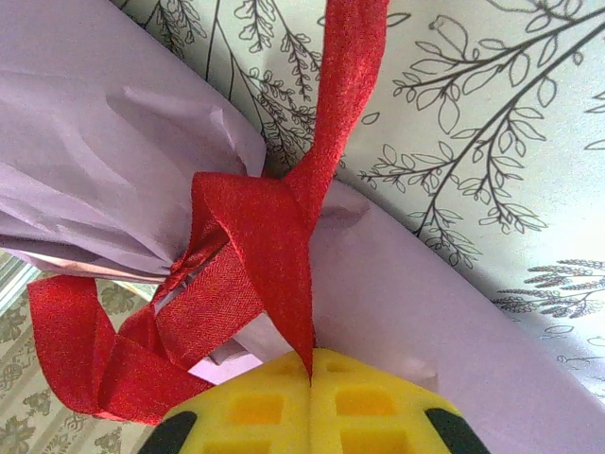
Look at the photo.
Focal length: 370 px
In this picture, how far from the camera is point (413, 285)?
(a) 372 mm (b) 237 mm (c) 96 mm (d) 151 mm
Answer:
c
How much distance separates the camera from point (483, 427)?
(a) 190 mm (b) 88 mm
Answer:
b
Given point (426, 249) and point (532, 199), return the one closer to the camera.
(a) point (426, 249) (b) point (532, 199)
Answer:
b
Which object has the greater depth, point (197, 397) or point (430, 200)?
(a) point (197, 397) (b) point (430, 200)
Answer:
b
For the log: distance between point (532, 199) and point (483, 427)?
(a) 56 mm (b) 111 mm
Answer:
a
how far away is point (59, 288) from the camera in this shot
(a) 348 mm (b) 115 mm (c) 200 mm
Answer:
b
